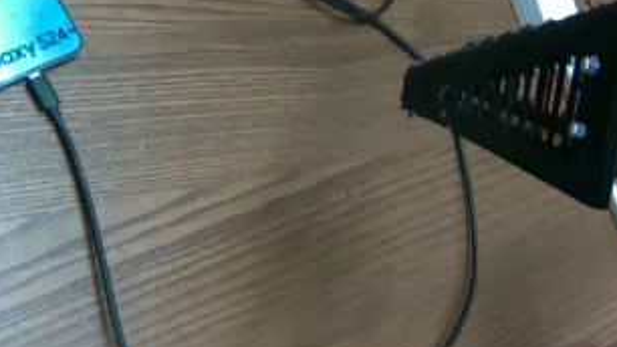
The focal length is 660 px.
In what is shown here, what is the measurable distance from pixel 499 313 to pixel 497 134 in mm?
325

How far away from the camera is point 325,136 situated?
1.583ft

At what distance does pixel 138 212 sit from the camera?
380 mm

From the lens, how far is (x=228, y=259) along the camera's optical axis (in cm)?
40.8

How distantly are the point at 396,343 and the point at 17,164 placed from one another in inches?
11.17

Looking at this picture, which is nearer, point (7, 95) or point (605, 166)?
point (605, 166)

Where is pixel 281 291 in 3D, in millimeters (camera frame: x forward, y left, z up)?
(426, 19, -76)

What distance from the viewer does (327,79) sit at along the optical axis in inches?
19.61

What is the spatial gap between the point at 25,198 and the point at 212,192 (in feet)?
0.391

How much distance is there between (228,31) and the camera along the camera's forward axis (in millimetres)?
454

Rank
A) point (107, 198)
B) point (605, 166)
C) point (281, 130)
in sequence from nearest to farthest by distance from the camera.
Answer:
point (605, 166) < point (107, 198) < point (281, 130)

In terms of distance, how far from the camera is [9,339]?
0.317 metres

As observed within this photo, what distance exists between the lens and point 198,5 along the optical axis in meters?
0.444

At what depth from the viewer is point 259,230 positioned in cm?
42.7

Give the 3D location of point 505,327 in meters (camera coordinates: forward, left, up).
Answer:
(0.541, -0.149, -0.121)

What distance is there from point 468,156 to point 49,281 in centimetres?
36.1

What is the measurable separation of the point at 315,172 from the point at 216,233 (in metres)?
0.094

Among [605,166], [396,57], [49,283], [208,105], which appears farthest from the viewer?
[396,57]

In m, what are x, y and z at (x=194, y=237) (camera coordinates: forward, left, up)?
(0.398, 0.071, -0.039)

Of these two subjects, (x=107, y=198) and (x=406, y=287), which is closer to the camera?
(x=107, y=198)

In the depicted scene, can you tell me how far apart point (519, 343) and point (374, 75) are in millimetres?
239

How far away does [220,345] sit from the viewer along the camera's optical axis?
390 millimetres

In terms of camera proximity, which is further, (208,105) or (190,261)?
(208,105)
